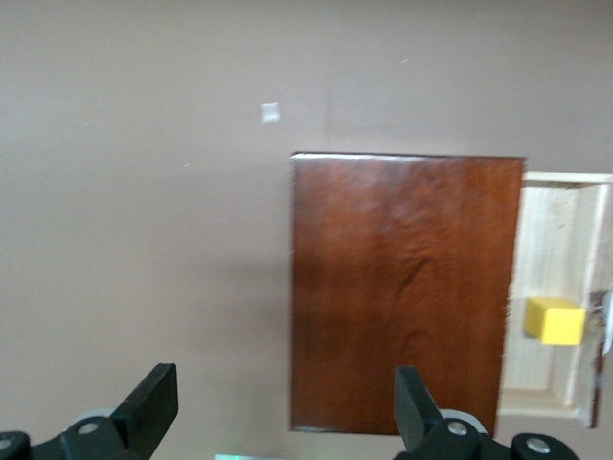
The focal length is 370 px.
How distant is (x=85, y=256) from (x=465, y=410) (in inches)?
25.62

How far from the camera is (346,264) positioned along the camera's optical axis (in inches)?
16.89

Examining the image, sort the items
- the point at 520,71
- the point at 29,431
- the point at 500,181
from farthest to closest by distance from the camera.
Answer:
the point at 29,431, the point at 520,71, the point at 500,181

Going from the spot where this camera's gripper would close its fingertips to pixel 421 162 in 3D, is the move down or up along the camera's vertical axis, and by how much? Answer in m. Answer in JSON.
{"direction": "up", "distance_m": 0.141}

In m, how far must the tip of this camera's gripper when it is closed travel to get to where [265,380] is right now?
0.56

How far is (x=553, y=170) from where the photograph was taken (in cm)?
60.2

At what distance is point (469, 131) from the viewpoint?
0.60 m

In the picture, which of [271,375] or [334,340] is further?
[271,375]

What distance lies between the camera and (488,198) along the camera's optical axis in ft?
1.35

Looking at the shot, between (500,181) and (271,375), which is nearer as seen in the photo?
(500,181)

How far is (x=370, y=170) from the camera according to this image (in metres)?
0.41

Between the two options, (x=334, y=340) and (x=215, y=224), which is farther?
(x=215, y=224)

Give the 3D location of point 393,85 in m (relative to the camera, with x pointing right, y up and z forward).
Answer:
(0.134, 0.239, 0.594)

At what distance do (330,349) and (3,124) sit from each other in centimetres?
66.5

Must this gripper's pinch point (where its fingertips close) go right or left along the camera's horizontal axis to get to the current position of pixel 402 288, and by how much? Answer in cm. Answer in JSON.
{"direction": "right", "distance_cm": 11.8}

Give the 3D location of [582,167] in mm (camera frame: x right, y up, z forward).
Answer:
(445, 109, 599)

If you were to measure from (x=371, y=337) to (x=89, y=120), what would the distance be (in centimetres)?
57.4

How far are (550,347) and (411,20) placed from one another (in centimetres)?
53.3

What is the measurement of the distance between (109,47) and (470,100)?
592mm

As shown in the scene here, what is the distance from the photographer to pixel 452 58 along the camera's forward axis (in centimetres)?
58.4

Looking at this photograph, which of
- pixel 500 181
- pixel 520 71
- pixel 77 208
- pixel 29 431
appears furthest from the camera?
pixel 29 431

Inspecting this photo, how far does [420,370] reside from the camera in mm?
445

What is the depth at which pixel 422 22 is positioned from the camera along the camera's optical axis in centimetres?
57.7

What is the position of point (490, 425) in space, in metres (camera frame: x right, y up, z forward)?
(0.222, -0.234, 0.451)

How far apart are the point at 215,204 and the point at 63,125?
0.29m

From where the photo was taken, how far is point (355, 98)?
60.0cm

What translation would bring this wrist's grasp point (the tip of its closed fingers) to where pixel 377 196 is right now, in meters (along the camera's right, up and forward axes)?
(0.087, 0.104, 0.251)
